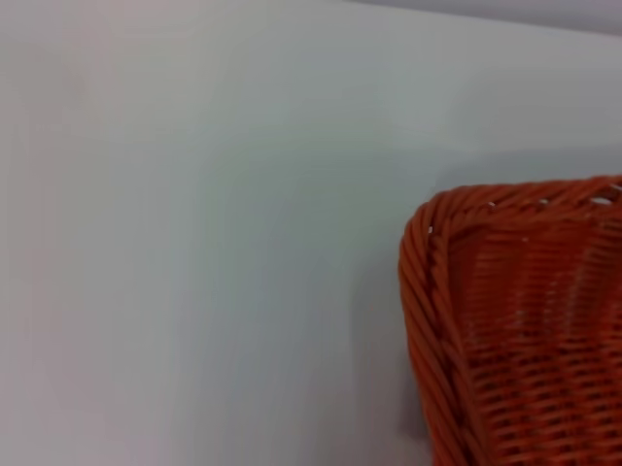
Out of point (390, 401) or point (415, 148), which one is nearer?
point (390, 401)

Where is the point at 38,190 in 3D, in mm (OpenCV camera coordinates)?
(-117, -20, 263)

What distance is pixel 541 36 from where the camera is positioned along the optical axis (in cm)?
37.8

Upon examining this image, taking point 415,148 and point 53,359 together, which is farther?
point 415,148

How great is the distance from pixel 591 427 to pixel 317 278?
0.431ft

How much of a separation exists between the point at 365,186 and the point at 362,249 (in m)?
0.037

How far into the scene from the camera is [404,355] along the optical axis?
255 mm

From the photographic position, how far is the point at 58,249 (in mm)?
251

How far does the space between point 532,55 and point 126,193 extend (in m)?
0.258

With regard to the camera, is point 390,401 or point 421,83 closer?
point 390,401

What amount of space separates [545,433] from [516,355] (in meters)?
0.034

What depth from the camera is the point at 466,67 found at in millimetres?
352

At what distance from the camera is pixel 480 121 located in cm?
33.2

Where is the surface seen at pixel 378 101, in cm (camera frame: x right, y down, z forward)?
(4.1, -7.4, 32.7)

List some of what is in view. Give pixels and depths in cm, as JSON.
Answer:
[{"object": "orange basket", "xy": [515, 330], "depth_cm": 26.9}]

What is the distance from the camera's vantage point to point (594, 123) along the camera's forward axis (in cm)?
34.8

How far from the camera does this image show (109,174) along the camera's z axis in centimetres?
27.4

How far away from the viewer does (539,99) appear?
34.9cm
